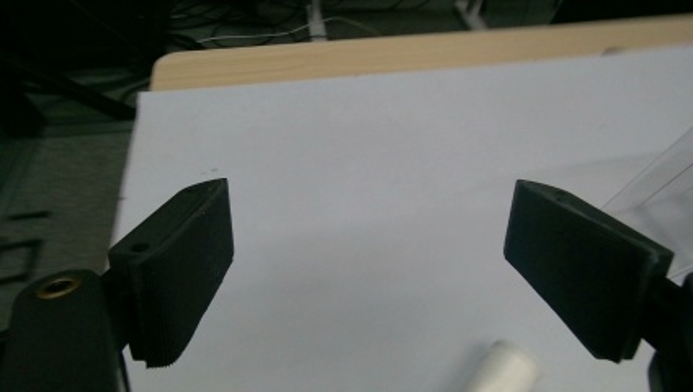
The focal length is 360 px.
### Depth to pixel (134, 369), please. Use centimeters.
18.8 centimeters

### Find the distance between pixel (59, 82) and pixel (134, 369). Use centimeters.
118.8 centimeters

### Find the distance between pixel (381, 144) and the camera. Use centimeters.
29.9 centimeters

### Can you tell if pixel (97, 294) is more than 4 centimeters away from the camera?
yes

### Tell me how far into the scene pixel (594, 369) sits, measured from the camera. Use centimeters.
20.3 centimeters

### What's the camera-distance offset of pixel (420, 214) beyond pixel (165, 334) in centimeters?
19.1 centimeters

